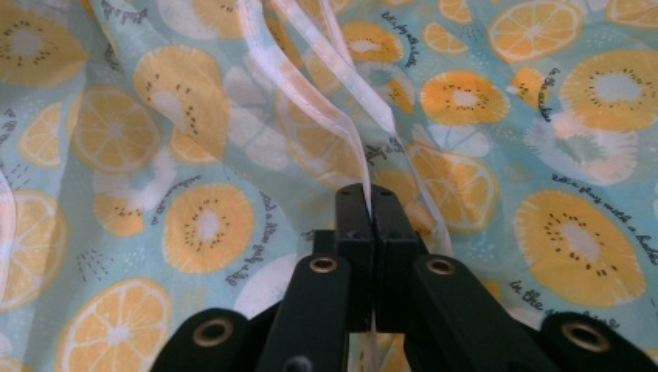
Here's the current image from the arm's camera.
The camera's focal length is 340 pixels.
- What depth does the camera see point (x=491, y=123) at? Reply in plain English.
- Maybe 18 cm.
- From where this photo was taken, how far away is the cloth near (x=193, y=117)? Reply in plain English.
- It's about 15 cm away.
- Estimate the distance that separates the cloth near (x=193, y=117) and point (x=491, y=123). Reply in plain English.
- My estimate is 15 cm.
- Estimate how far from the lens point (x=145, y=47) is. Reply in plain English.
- I'd estimate 14 cm.
